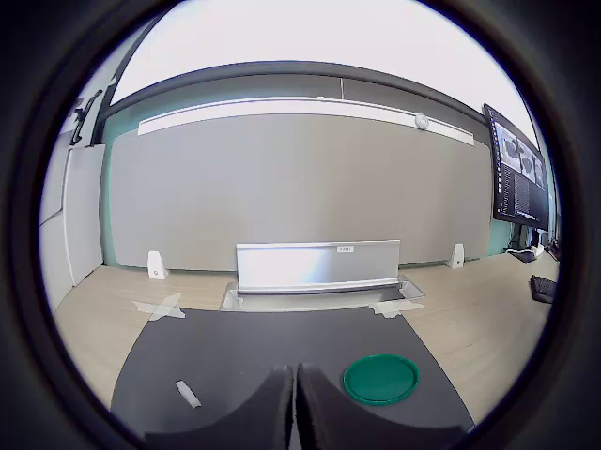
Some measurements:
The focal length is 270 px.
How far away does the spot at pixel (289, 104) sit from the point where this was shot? 437 millimeters.
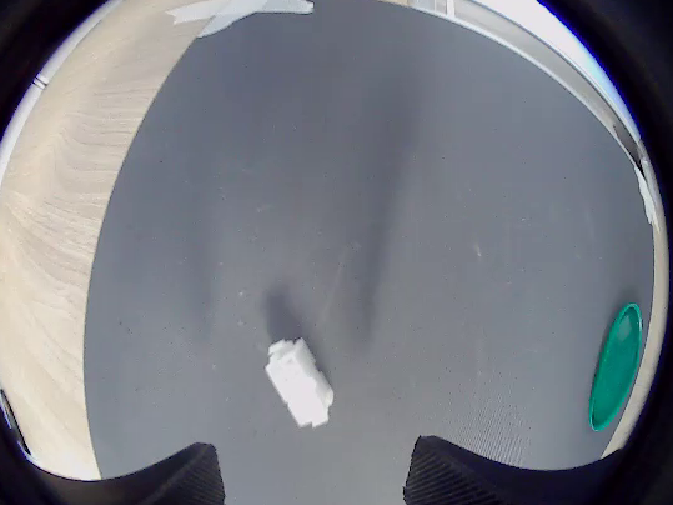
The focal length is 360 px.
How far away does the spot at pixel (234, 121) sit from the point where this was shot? 136 millimeters.
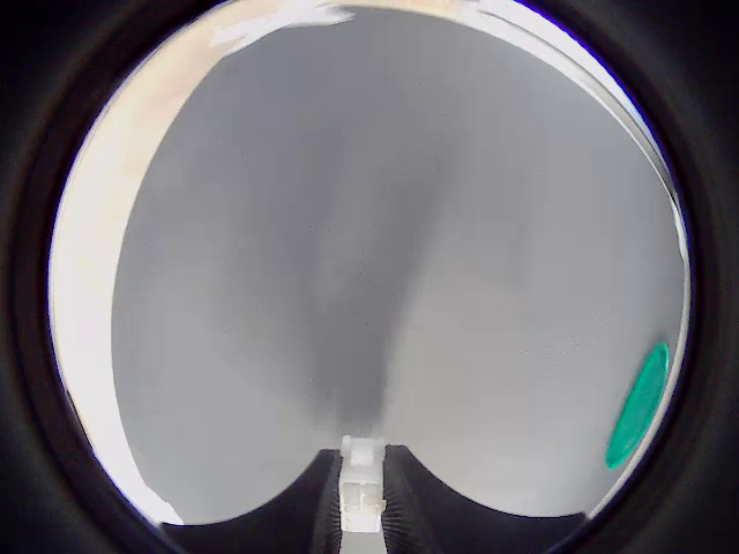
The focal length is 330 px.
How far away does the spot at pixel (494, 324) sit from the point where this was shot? 98 millimeters.
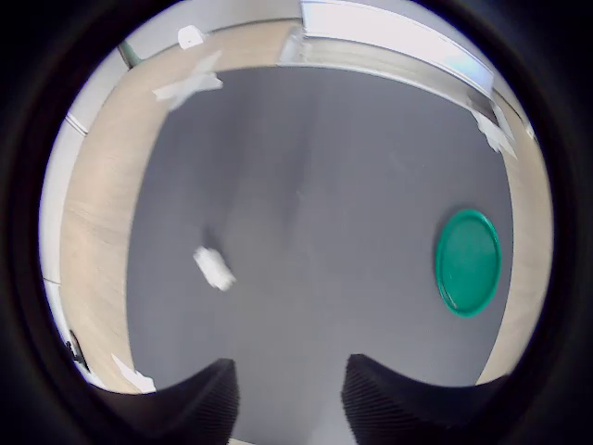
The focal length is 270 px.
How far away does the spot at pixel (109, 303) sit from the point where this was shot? 196 millimeters.
